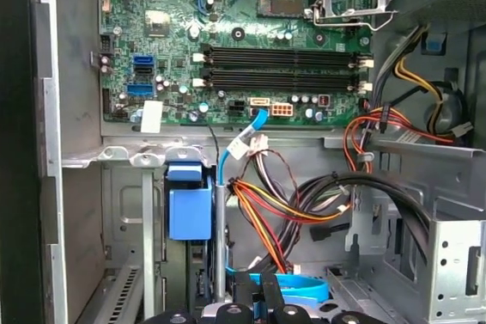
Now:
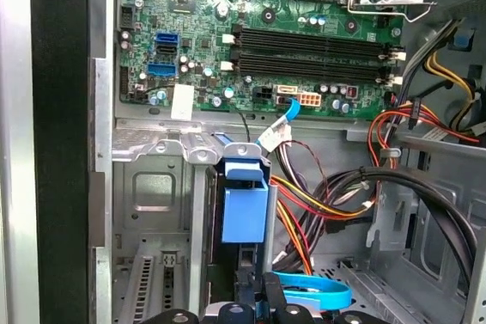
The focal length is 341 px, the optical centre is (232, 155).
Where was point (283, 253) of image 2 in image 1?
[258, 258]
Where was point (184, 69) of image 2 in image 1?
[159, 87]
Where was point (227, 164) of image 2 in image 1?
[171, 167]
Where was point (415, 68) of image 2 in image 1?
[386, 74]
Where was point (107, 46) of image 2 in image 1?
[53, 67]
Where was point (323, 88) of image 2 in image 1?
[294, 99]
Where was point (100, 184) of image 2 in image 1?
[51, 187]
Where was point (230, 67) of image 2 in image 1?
[202, 83]
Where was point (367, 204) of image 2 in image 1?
[342, 208]
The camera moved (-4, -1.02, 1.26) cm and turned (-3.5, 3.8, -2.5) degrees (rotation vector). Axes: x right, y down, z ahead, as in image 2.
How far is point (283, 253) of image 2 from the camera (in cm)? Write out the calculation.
In image 1: (258, 258)
Lens distortion: small
Without the rotation = (258, 258) rotated by (3.5, -3.8, 2.5) degrees = (231, 236)
Disparity in x = 231 - 283 = -52 px
Pixels from centre = 231 - 232 = -1 px
Depth = (focal length · move right - pixels from centre · move ahead) / disparity = (341 · (-4) - (-1) · 1.26) / (-52) = (-1364 - (-1.26)) / (-52) = -1362.74 / (-52) = 26.2 cm
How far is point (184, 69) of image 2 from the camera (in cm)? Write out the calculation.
In image 1: (159, 87)
Lens distortion: small
Without the rotation = (159, 87) rotated by (3.5, -3.8, 2.5) degrees = (137, 60)
Disparity in x = 137 - 184 = -47 px
Pixels from centre = 137 - 232 = -95 px
Depth = (focal length · move right - pixels from centre · move ahead) / disparity = (341 · (-4) - (-95) · 1.26) / (-47) = (-1364 - (-119.7)) / (-47) = -1244.3 / (-47) = 26.5 cm
